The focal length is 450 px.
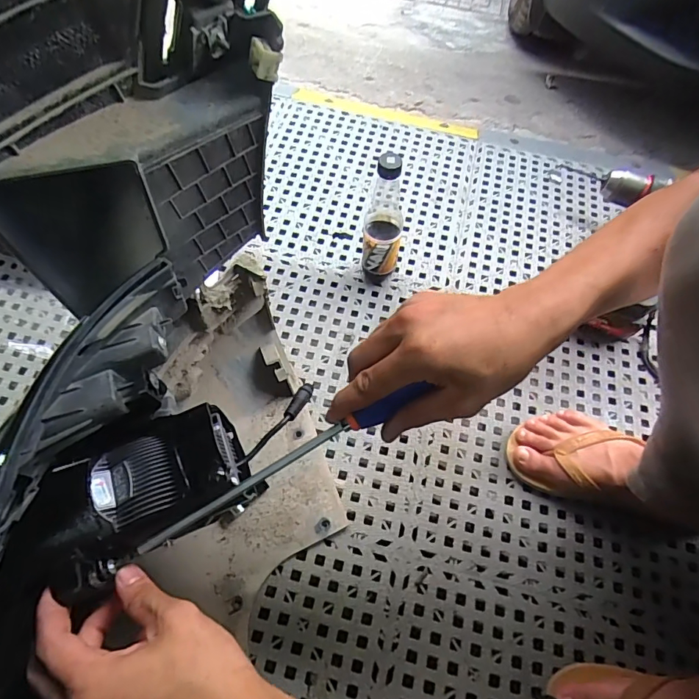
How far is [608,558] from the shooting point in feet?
1.803

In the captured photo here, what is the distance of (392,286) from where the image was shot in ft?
2.412

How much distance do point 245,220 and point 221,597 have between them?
41.4 cm

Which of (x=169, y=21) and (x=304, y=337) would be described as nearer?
(x=169, y=21)

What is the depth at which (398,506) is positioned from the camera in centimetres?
57.1

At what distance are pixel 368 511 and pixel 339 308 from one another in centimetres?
30.8

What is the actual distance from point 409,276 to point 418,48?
34.05 inches

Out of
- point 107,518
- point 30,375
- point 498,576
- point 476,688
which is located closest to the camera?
point 107,518

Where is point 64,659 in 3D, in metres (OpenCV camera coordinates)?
(-0.167, 0.181, 0.266)

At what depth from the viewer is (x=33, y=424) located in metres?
0.280

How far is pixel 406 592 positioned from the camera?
20.70 inches

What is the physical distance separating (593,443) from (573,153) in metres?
0.639

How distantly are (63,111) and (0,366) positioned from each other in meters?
0.514

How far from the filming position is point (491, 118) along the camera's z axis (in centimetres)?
98.6

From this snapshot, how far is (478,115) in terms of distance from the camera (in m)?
0.993

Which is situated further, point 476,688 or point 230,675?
point 476,688

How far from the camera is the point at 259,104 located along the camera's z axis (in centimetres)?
29.1

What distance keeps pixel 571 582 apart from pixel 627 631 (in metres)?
0.072

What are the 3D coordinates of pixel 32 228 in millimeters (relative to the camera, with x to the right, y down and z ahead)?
(-194, -74, 280)

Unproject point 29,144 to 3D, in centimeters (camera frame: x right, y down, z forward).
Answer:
(-17.9, -11.4, 25.5)

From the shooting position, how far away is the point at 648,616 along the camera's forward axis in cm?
51.9

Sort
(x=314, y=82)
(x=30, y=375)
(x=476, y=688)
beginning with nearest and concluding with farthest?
(x=476, y=688) → (x=30, y=375) → (x=314, y=82)

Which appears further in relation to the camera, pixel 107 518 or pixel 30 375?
pixel 30 375
